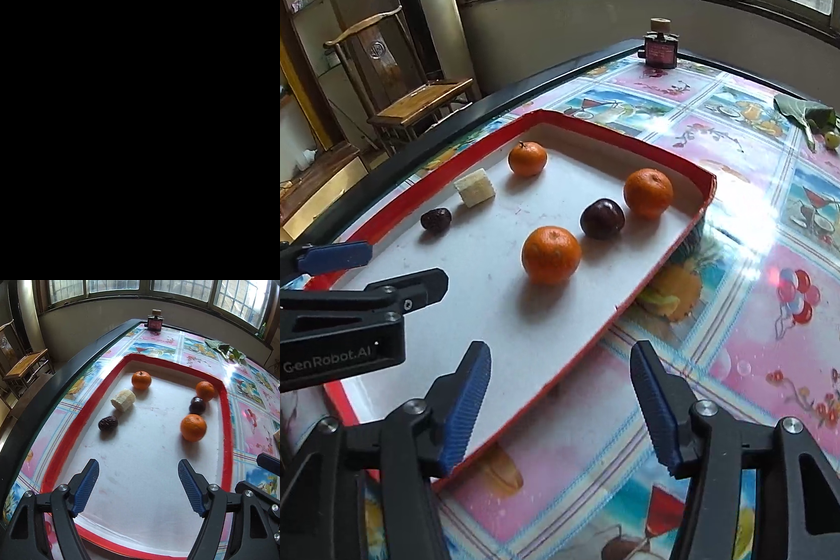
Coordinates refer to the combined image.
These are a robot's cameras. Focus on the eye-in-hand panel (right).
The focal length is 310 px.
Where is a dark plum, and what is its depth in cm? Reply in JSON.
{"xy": [601, 218], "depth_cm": 20.5}
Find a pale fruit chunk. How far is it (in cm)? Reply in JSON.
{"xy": [475, 187], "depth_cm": 24.5}
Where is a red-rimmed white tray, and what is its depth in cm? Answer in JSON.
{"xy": [668, 251], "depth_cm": 17.5}
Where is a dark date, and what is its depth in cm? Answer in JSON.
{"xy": [435, 218], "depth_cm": 24.2}
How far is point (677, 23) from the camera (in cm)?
87.2
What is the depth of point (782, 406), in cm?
13.8
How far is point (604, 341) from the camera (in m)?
0.181
